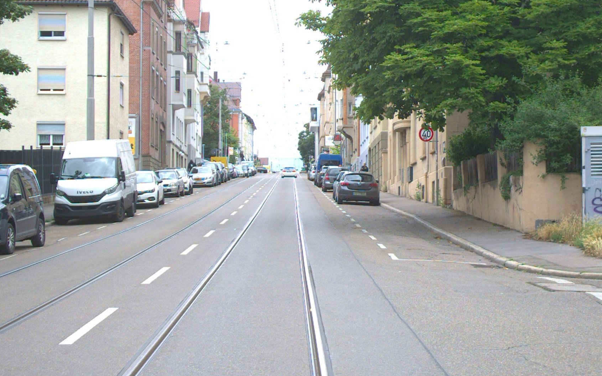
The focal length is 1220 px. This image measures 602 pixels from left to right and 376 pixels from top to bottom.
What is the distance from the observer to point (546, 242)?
1043 inches

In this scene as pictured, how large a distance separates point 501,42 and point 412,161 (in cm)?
2890

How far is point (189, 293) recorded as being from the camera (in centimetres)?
1569

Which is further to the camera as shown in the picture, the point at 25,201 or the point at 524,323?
the point at 25,201

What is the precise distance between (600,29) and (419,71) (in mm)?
4554

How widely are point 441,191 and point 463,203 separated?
636 cm

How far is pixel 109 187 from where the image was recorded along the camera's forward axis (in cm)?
3711

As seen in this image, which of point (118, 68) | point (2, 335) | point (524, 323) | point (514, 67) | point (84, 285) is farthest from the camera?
point (118, 68)

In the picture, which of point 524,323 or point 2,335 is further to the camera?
point 524,323

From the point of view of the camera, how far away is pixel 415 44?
3461cm

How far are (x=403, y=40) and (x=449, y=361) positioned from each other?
22.5 metres

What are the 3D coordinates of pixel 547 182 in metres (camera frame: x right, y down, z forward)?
(5.77, -0.13, 28.53)

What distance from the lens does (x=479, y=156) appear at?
1539 inches

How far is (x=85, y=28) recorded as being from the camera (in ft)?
208

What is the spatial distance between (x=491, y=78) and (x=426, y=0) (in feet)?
9.89

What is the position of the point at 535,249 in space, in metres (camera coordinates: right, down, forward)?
(4.71, 1.24, 24.53)

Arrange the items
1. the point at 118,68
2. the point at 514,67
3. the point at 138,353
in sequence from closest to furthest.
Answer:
the point at 138,353, the point at 514,67, the point at 118,68

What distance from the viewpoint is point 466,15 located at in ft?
104

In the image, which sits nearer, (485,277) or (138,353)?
(138,353)

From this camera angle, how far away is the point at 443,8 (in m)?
31.5

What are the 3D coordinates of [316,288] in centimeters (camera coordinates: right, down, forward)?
(22, 138, 1691)

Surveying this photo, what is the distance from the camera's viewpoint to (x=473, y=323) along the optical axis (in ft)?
42.7

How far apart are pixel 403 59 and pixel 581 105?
4973 millimetres
